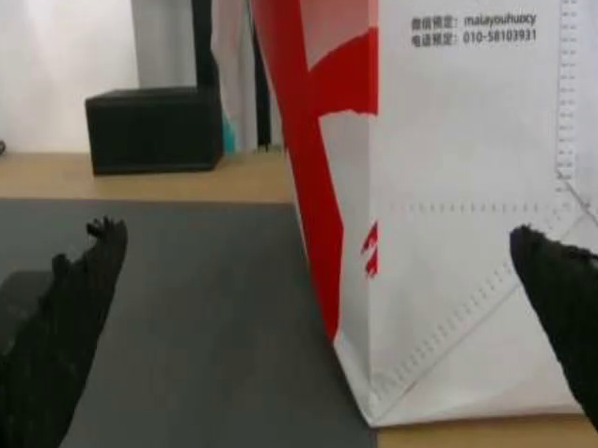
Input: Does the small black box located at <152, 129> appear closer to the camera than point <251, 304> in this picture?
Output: No.
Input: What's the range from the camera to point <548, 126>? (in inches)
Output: 8.7 in.
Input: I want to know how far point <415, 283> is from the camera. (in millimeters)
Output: 240 mm.
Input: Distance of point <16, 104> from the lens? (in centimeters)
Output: 90.8 cm.
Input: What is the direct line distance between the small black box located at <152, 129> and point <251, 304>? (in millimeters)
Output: 422 mm.
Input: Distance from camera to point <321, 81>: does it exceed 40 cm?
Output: No.
